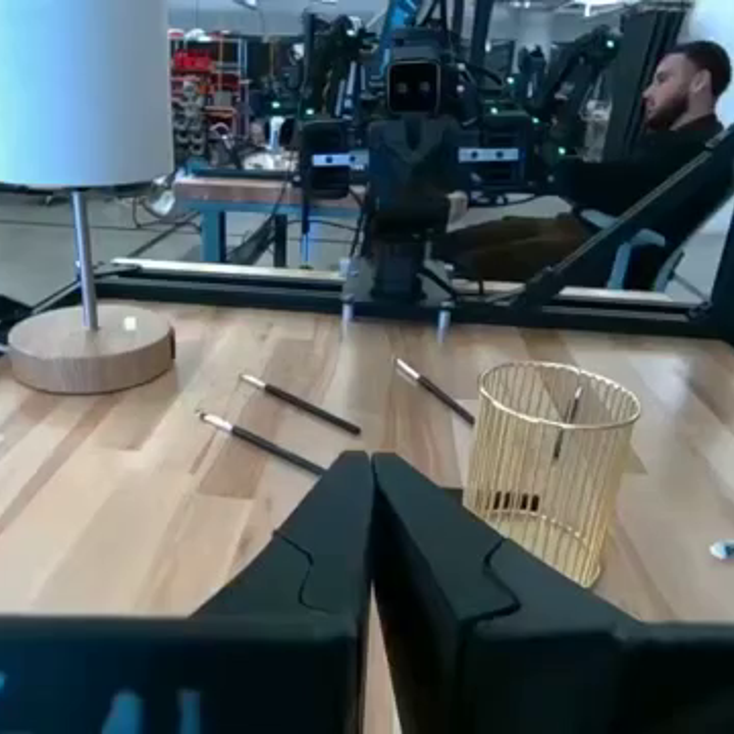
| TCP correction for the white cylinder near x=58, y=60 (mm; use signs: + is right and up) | [-188, +103] |
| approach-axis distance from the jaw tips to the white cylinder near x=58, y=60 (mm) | 393 |
